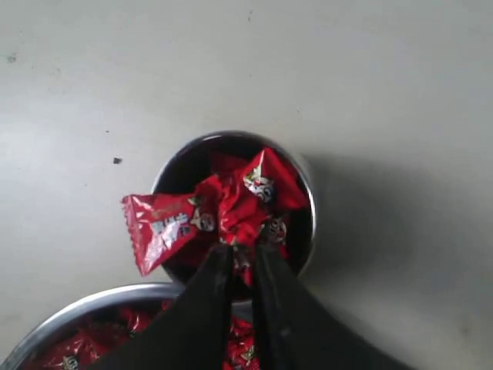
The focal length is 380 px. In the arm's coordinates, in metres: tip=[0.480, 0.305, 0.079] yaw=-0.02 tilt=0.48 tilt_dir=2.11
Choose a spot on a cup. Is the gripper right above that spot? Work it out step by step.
Cup: pixel (308, 193)
Where the gripper would land: (286, 232)
Error right in the picture: about 0.018 m
Error up in the picture: about 0.023 m
Picture right, in the arm's axes = (cos(yaw), sin(yaw)) = (cos(-0.02), sin(-0.02)) = (1.000, -0.020)
Picture up, in the arm's axes = (-sin(yaw), cos(yaw)) = (0.020, 1.000)
Move = error right * picture right + error up * picture up = 0.018 * (1.000, -0.020) + 0.023 * (0.020, 1.000) = (0.018, 0.023) m
Target = tip + move = (0.480, 0.305) + (0.018, 0.023) = (0.498, 0.328) m
Length of the move = sqrt(0.018^2 + 0.023^2) = 0.029 m
Lined up (within 0.02 m)? 0.029 >= 0.02, so no
